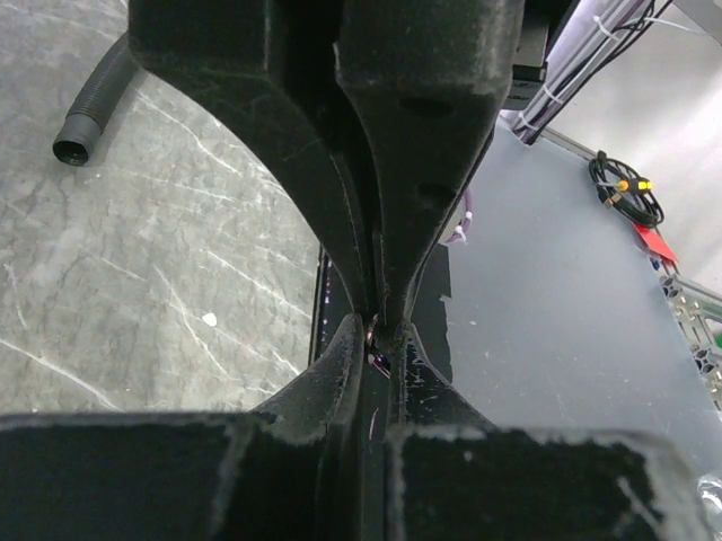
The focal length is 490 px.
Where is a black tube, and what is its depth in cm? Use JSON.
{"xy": [95, 102], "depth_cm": 36.9}
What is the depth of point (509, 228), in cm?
58.9
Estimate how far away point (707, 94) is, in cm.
93.7
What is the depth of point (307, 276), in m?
0.398
